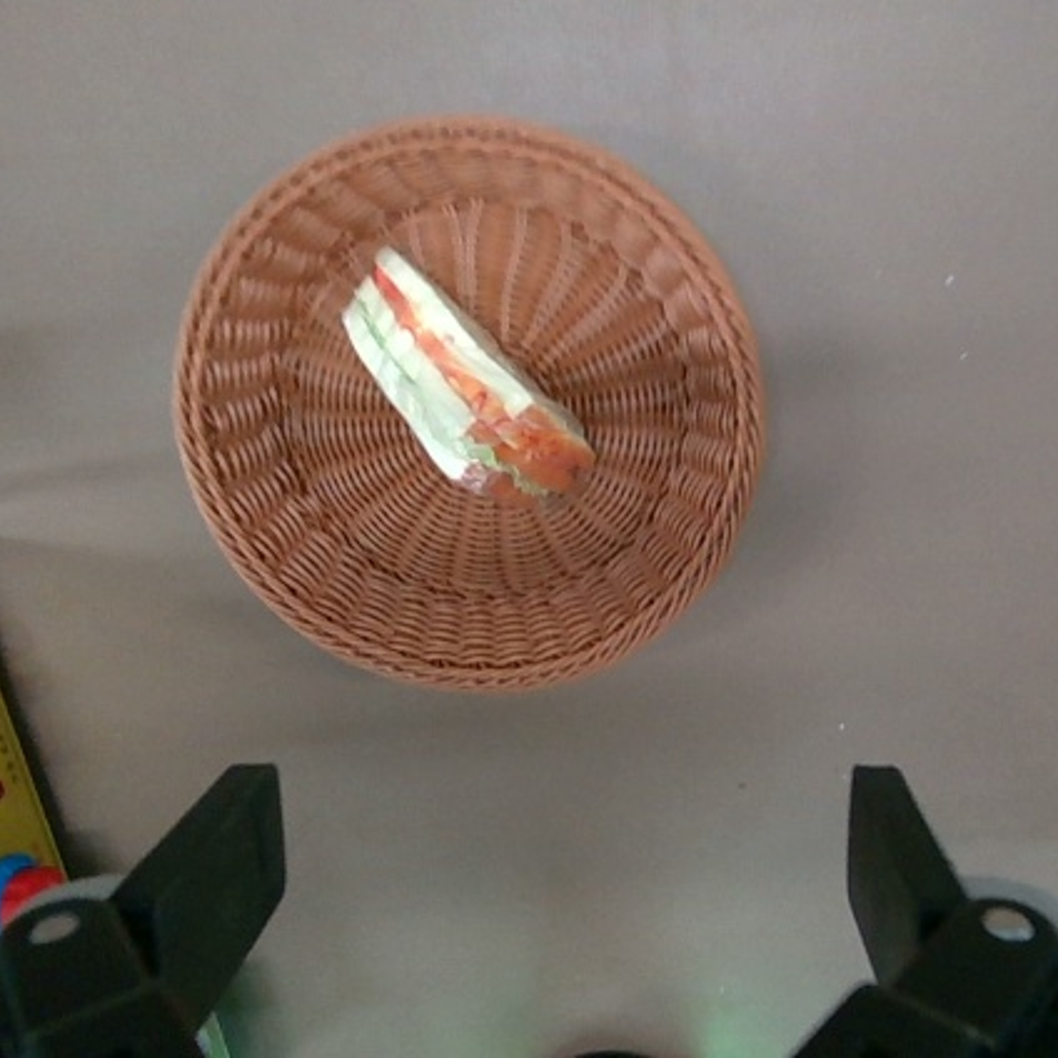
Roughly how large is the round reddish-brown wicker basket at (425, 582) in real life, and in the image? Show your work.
True span ≈ 28.9 cm
Edges: (175, 404), (762, 404)
Apparent span = 762 − 175 = 587 px
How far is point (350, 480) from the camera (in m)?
0.533
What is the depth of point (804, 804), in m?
0.611
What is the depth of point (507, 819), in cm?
61.1
